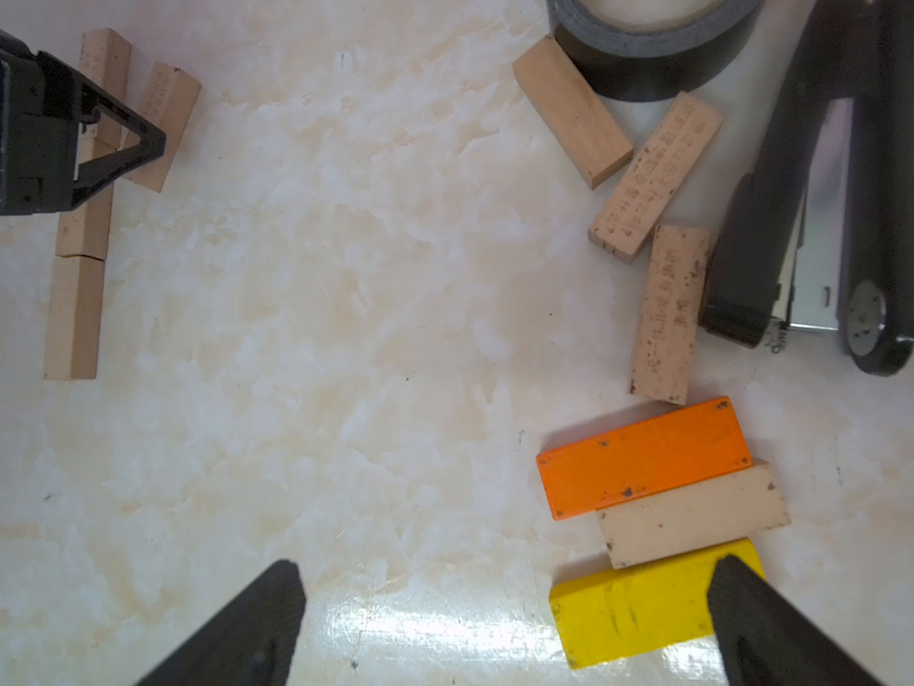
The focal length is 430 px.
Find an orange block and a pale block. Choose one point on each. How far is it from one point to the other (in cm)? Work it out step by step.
Orange block: at (640, 457), depth: about 19.0 cm
Pale block: at (695, 518), depth: about 18.2 cm
Gap in the image plane: about 3.1 cm
Depth gap = 19.0 - 18.2 = 0.8 cm
Total distance = sqrt(gap in the image plane^2 + depth gap^2) = sqrt(3.1^2 + 0.8^2) = 3.2 cm
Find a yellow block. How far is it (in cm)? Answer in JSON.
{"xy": [633, 607], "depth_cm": 18.3}
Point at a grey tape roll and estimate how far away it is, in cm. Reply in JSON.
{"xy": [651, 45], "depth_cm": 19.2}
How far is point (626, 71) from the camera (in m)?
0.203
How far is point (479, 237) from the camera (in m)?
0.233
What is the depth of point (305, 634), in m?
0.232
